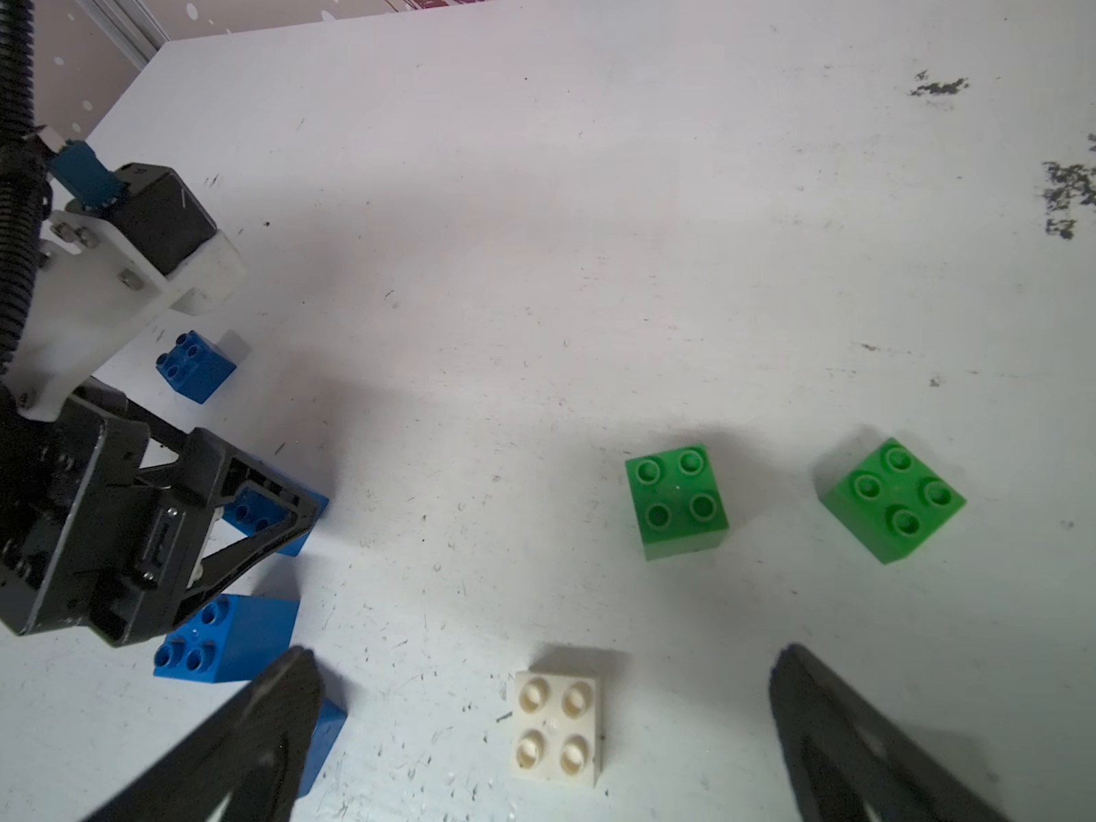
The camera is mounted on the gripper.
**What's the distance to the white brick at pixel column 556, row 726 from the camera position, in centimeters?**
16.9 cm.

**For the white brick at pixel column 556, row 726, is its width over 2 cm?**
Yep.

